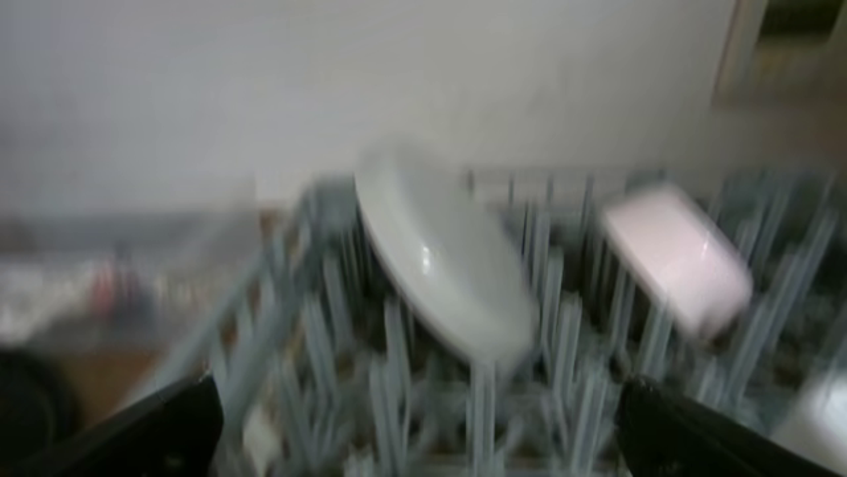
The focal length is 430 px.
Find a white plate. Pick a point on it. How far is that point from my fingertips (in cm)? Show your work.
Where the fingertips would meet: pixel (419, 394), depth ≈ 9.5 cm
White plate: pixel (445, 251), depth ≈ 25.1 cm
Ahead = object depth - fingertip depth = 25.1 - 9.5 = 15.6 cm
Right of the fingertips ≈ 1.5 cm
Down from the fingertips ≈ -2.7 cm
Total distance = √(ahead² + right² + down²) = √(15.6² + 1.5² + (-2.7)²) = 15.9 cm
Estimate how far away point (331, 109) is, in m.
0.567
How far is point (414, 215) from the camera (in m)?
0.251
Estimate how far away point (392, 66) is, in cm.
53.7
